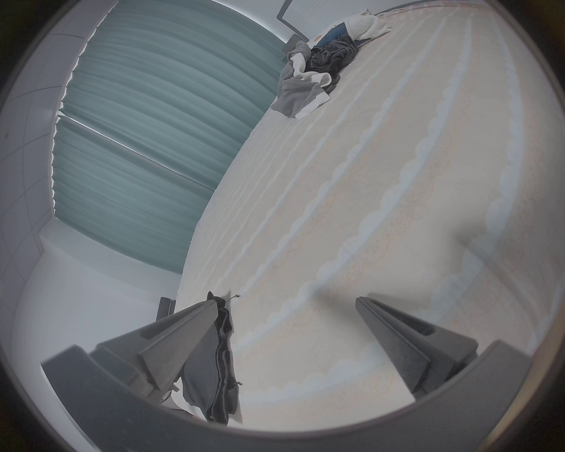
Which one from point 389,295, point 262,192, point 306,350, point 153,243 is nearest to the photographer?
point 389,295

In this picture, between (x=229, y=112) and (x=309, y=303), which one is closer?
(x=309, y=303)

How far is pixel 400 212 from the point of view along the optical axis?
9.7 centimetres

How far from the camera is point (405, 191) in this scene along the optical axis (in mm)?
98

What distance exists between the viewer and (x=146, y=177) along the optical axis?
1278 mm

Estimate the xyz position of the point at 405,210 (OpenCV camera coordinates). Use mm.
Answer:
(92, -12, 94)

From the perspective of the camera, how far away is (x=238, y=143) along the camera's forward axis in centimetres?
140.6

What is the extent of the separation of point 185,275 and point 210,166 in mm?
1143

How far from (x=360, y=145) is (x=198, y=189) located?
1.770m

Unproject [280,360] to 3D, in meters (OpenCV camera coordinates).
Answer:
(-0.001, 0.132, 0.122)

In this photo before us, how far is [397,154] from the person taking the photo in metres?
0.112

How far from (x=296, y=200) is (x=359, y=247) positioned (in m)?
0.118

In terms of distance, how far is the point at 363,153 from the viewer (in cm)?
14.5

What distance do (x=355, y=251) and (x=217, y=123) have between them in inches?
65.25

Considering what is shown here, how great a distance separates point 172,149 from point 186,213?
77.0 centimetres

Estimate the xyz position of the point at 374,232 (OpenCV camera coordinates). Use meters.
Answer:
(0.072, 0.005, 0.109)

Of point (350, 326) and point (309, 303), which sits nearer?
point (350, 326)

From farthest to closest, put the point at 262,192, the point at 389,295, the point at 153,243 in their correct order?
the point at 153,243
the point at 262,192
the point at 389,295

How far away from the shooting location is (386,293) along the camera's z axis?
8.5 centimetres

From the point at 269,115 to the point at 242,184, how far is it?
564 millimetres

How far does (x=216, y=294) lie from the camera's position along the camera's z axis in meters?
0.315

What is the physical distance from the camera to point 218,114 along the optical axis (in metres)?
1.187

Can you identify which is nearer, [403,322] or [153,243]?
[403,322]
